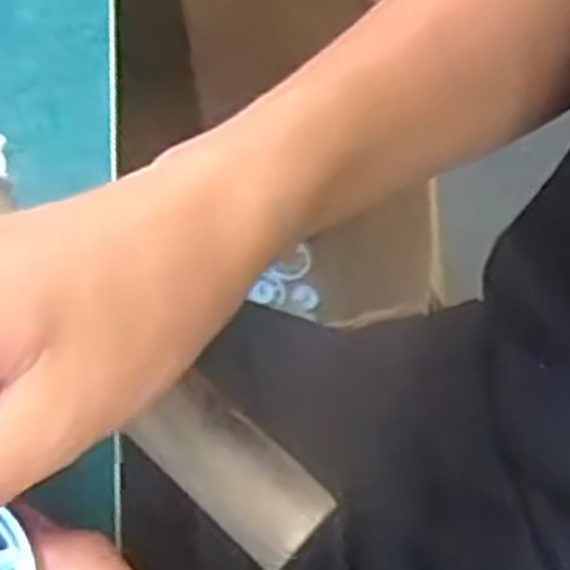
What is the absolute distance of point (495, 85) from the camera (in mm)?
339

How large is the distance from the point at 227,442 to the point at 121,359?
70 millimetres

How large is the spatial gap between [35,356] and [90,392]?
0.66 inches

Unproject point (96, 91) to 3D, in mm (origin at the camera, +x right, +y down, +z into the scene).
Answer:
(-76, -78, 400)

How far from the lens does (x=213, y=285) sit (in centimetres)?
25.9

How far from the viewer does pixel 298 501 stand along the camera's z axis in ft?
0.976

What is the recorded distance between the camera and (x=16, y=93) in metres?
0.396

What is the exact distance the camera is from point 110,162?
385 mm

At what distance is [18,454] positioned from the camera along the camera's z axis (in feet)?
0.758

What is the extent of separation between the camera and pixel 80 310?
0.775 ft

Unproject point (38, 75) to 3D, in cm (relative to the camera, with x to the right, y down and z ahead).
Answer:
(-10.1, -8.6, 40.4)

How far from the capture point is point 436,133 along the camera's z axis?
0.327 meters

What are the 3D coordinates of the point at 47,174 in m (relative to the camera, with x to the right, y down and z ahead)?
(-0.090, -0.042, 0.377)

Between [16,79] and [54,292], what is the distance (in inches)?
7.68

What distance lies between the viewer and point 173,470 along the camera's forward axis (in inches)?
11.98
